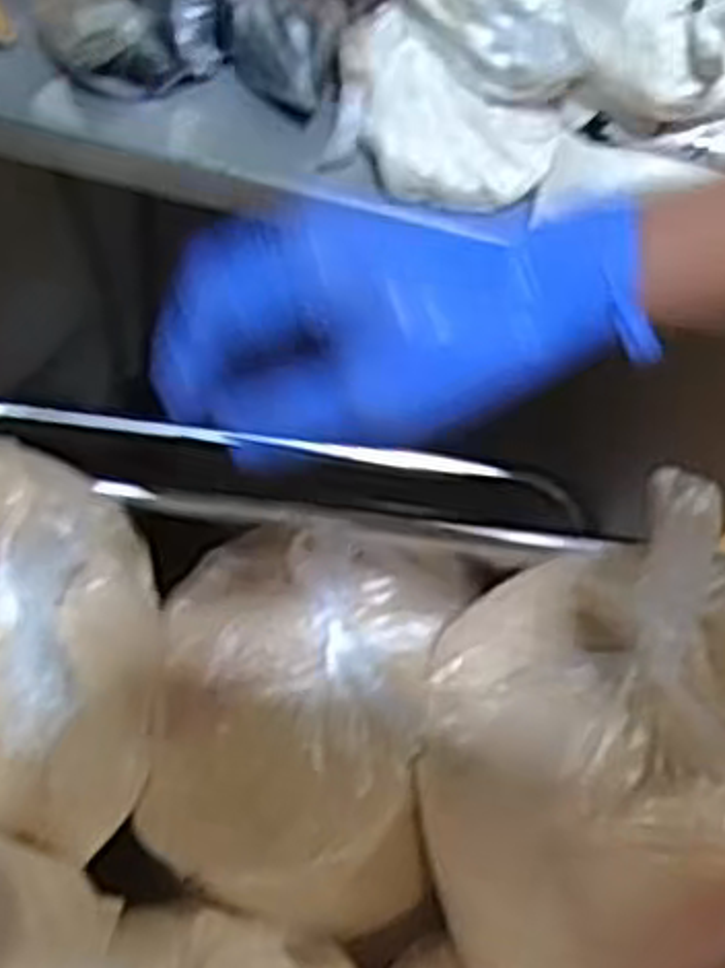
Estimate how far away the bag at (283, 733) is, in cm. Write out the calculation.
Opposite edges: (330, 524), (267, 921)
Physical span ≈ 23.3 cm
Span in pixels = √((330 − 267)² + (921 − 524)²) = 402 px
Focal length ≈ 1380 px
Distance from the camera = focal length × physical span ÷ span in pixels = 1380 × 23.3 ÷ 402 = 80.0 cm
